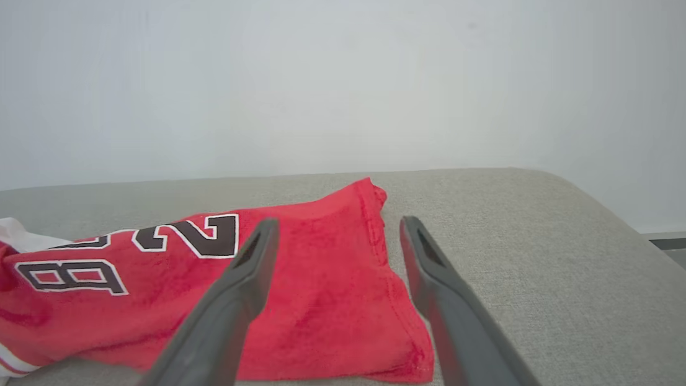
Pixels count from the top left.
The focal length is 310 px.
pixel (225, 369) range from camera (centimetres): 6.6
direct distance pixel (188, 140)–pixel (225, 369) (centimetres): 67.0
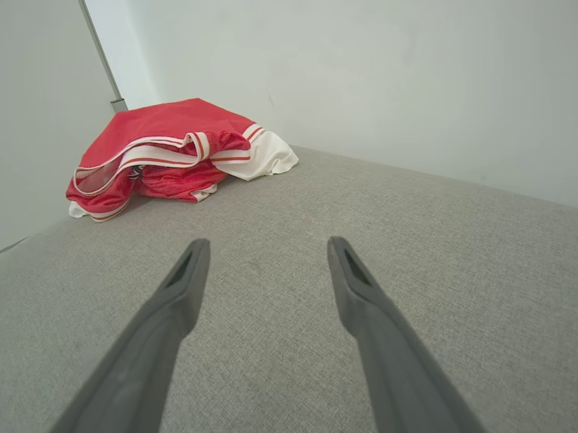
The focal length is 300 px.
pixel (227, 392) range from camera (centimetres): 17.4
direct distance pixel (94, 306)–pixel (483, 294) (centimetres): 30.7
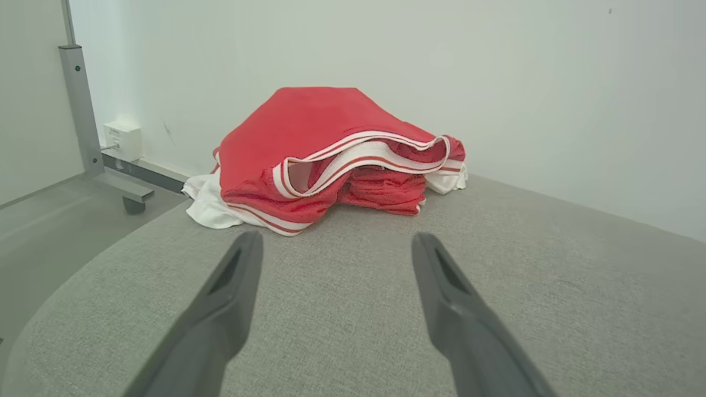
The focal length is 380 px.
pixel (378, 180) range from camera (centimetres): 37.7
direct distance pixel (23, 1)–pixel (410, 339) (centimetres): 92.1
